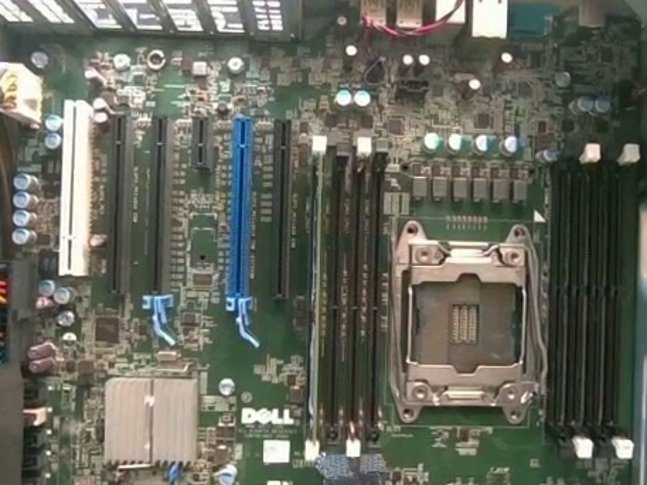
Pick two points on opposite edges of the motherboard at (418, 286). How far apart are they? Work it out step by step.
True size ≈ 30.6 cm
Edges: (40, 295), (631, 281)
Apparent size = √((631 - 40)² + (295 - 281)²) = 591 px
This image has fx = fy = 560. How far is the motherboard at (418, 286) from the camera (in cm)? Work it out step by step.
Depth = focal length · true size / apparent size = 560 · 30.6 / 591 = 29.0 cm
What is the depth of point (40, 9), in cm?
26.0
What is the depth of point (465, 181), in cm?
28.8
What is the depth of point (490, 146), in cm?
29.2
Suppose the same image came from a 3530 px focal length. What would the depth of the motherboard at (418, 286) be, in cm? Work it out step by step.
Depth = focal length · true size / apparent size = 3530 · 30.6 / 591 = 182.8 cm
